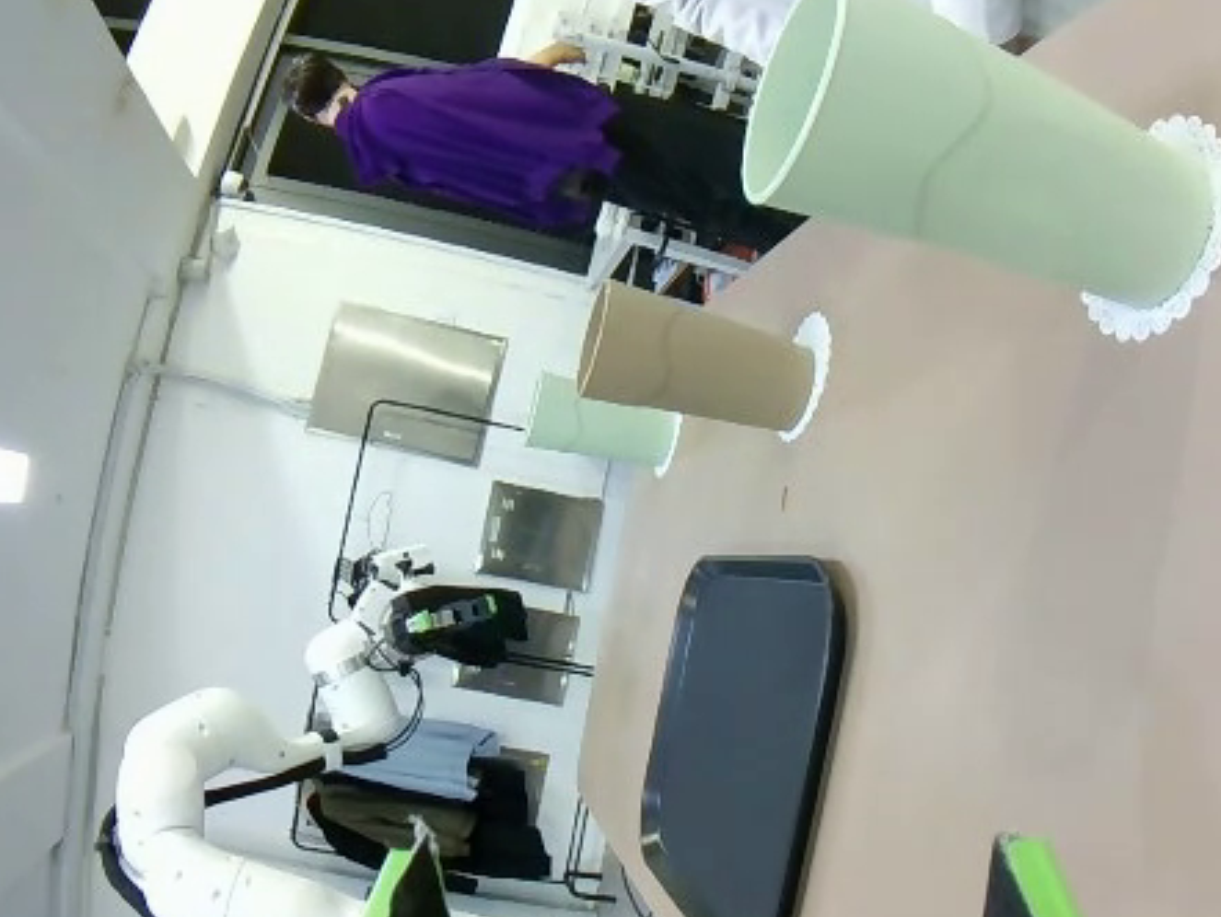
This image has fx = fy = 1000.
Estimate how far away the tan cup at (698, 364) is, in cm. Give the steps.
Physical size: about 6.9 cm
Edges: (689, 412), (708, 314)
Size in the image = sqrt((708 - 689)^2 + (412 - 314)^2) = 100 px
Depth = focal length * physical size / size in the image = 1000 * 6.9 / 100 = 69.0 cm
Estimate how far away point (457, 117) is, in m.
2.185
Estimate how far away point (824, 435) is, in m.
0.659
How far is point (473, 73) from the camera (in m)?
2.188
